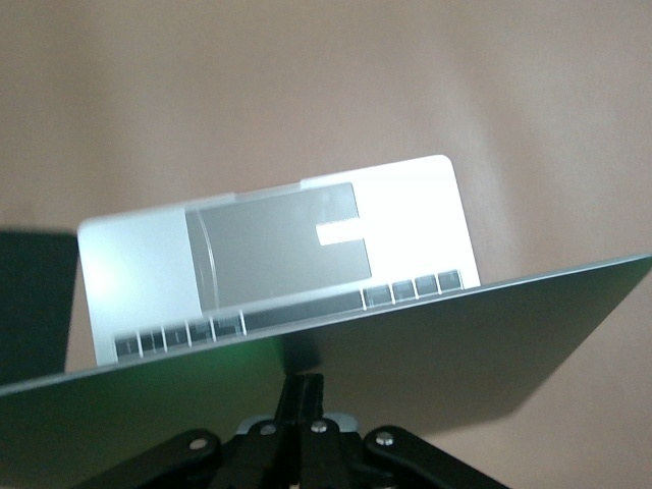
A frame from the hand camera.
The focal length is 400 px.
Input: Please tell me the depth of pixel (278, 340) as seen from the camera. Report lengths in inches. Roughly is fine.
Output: Roughly 6 inches.
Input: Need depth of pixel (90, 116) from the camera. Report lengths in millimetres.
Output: I'd estimate 325 millimetres.
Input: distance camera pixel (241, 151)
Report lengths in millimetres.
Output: 326 millimetres, roughly.
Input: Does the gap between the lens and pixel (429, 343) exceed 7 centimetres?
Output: yes
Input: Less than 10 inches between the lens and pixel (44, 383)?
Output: yes
